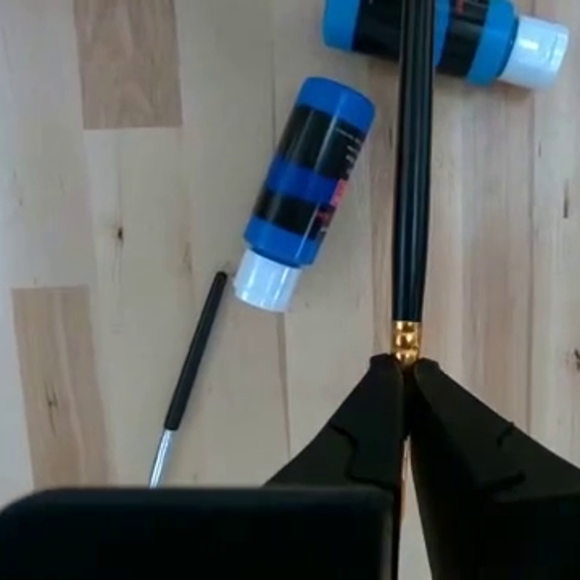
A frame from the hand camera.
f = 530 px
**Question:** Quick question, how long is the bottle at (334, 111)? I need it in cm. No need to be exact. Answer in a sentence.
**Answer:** In the real world, the longest dimension of the bottle at (334, 111) is about 10 cm.

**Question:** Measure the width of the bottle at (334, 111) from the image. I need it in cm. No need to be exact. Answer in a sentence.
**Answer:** Edge to edge, the bottle at (334, 111) spans 3 cm.

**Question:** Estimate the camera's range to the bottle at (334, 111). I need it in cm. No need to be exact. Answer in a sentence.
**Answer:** Looking through the camera, the bottle at (334, 111) is about 21 cm away.

